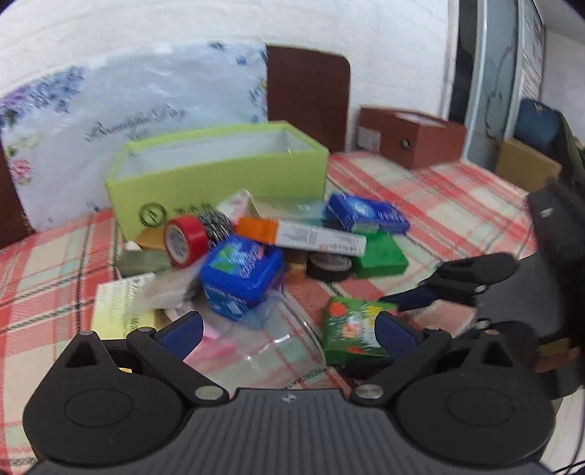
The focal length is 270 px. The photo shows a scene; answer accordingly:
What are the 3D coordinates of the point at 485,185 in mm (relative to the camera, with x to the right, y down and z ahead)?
(507, -160, 553)

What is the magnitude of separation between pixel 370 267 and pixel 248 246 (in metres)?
0.129

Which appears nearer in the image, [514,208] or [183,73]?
[183,73]

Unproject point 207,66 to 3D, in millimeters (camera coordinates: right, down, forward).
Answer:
(-136, -303, 367)

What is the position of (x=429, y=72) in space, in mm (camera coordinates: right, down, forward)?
(457, -568, 660)

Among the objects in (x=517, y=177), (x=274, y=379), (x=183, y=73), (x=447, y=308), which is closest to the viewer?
(x=274, y=379)

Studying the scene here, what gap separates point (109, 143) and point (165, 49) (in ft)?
0.577

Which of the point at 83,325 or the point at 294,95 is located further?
the point at 294,95

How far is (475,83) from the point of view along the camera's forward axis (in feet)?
2.579

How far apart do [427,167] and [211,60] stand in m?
0.520

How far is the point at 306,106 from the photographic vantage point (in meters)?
0.509

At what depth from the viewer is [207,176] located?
0.296 meters

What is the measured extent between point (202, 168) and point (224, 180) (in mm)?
31

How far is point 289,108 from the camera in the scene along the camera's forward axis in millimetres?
494

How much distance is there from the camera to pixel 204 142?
0.412 metres

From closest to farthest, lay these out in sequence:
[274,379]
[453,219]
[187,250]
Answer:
[274,379] < [187,250] < [453,219]

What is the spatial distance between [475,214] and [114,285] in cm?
57.0

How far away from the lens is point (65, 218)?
358 millimetres

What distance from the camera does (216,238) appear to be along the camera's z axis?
9.80 inches

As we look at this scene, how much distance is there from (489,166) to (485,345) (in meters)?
1.690

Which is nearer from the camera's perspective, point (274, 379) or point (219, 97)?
point (274, 379)

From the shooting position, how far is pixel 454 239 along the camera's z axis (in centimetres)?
35.5

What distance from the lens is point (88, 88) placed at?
10.85 inches
